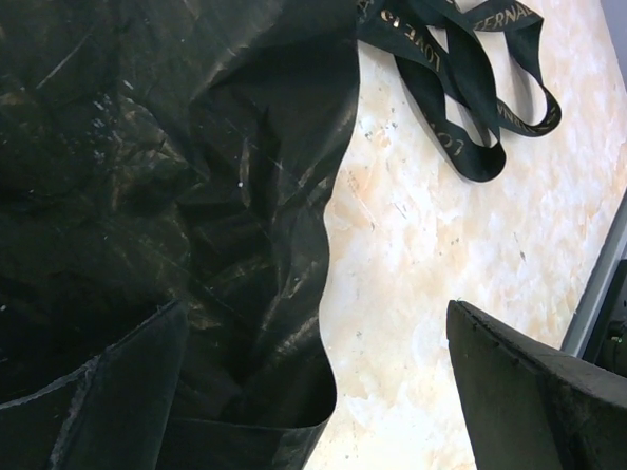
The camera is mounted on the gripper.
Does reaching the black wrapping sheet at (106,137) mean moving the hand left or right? left
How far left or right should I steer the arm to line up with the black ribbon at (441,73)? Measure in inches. right by 2.8 inches
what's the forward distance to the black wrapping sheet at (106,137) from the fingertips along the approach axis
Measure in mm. 28 millimetres
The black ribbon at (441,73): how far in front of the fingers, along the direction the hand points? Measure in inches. 6.3 inches
